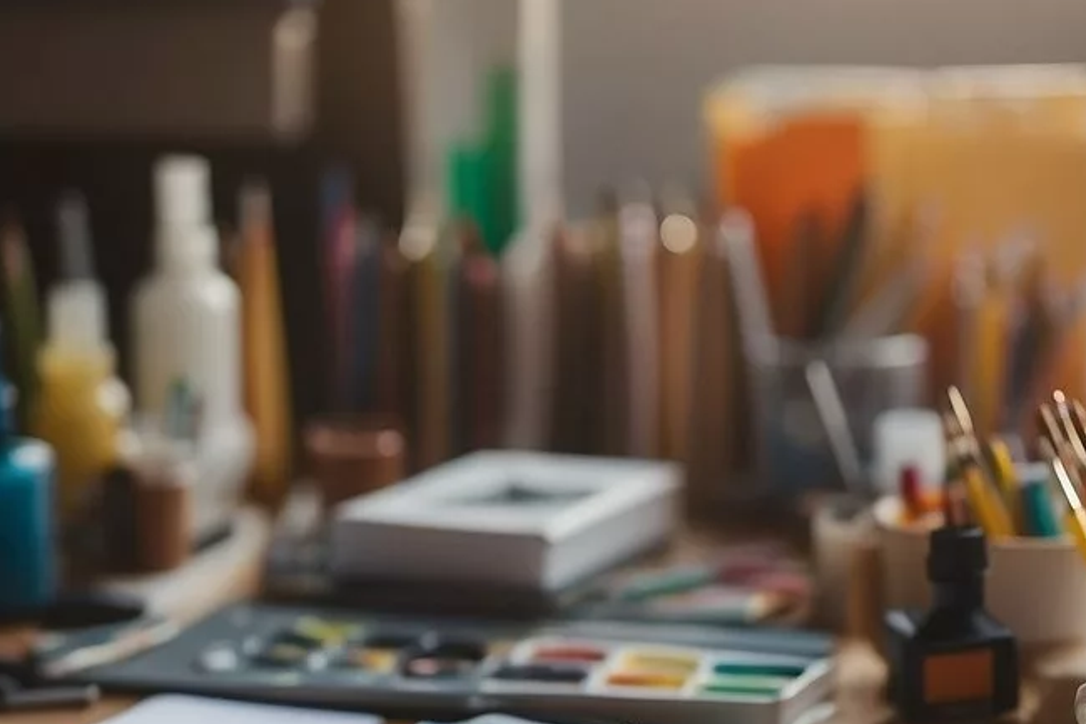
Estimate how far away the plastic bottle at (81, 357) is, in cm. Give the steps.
Endpoints: (77, 192), (77, 522)
Real size ≈ 22.2 cm
Size in the image = 522 - 192 = 330 px
Focal length ≈ 2270 px
Depth = focal length × real size / size in the image = 2270 × 22.2 / 330 = 152.7 cm
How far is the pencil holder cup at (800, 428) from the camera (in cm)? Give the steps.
Endpoints: (754, 396), (925, 396)
Real size ≈ 12.1 cm
Size in the image = 925 - 754 = 171 px
Depth = focal length × real size / size in the image = 2270 × 12.1 / 171 = 160.6 cm
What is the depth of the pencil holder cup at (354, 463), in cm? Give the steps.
Endpoints: (306, 463), (405, 463)
Real size ≈ 6.8 cm
Size in the image = 405 - 306 = 99 px
Depth = focal length × real size / size in the image = 2270 × 6.8 / 99 = 155.9 cm
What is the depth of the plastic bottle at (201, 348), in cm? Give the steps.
Endpoints: (168, 156), (206, 542)
Real size ≈ 27.9 cm
Size in the image = √((206 - 168)² + (542 - 156)²) = 388 px
Depth = focal length × real size / size in the image = 2270 × 27.9 / 388 = 163.2 cm
